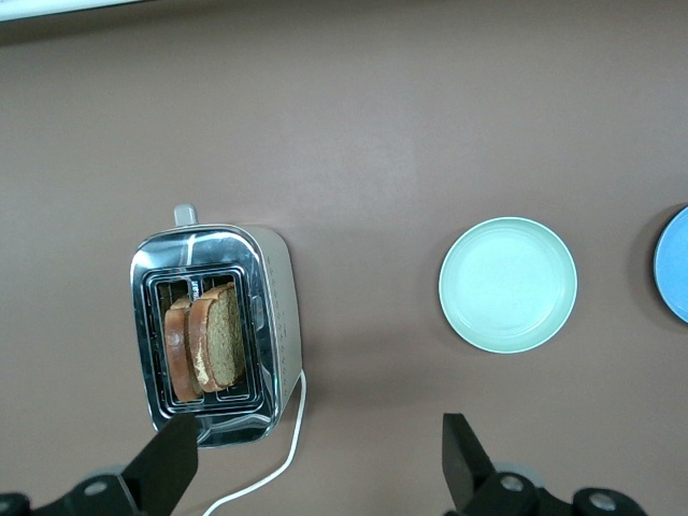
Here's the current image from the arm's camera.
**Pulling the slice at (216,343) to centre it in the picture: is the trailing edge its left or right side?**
Left.

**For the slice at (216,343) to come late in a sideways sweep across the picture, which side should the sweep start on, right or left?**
Right.

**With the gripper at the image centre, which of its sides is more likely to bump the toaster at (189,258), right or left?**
Left.

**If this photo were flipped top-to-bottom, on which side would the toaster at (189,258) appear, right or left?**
Left.

